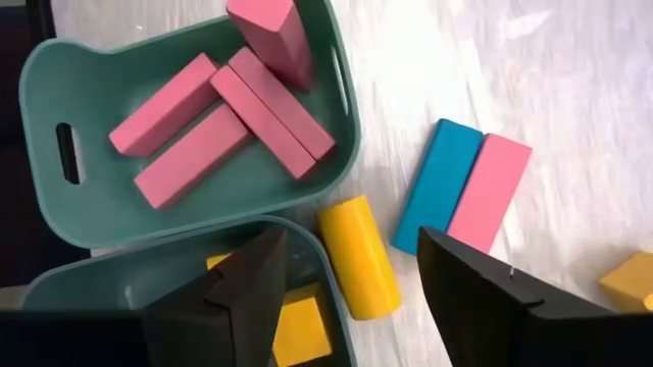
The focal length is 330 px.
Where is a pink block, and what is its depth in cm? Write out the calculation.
Location: (187, 95)
Edge pixels: (120, 151), (216, 69)
Size in the image = √((216 - 120)² + (151 - 69)²) = 126 px
Actual size ≈ 7.4 cm
Distance = focal length · actual size / size in the image = 330 · 7.4 / 126 = 19.4 cm
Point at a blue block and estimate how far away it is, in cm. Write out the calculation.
Location: (447, 162)
Edge pixels: (411, 253), (462, 125)
Size in the image = √((462 - 411)² + (253 - 125)²) = 138 px
Actual size ≈ 7.5 cm
Distance = focal length · actual size / size in the image = 330 · 7.5 / 138 = 17.9 cm
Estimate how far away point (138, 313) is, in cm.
3.6
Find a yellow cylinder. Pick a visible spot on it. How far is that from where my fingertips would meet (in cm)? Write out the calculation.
Where the fingertips would meet: pixel (359, 239), depth ≈ 10.9 cm
Yellow cylinder: pixel (348, 224), depth ≈ 17.1 cm
Forward = object depth - fingertip depth = 17.1 - 10.9 = 6.2 cm
Right of the fingertips ≈ 0.0 cm
Down from the fingertips ≈ 0.3 cm
Total distance = √(forward² + right² + down²) = √(6.2² + 0.0² + 0.3²) = 6.2 cm
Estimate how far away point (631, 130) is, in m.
0.179
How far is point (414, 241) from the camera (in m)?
0.181
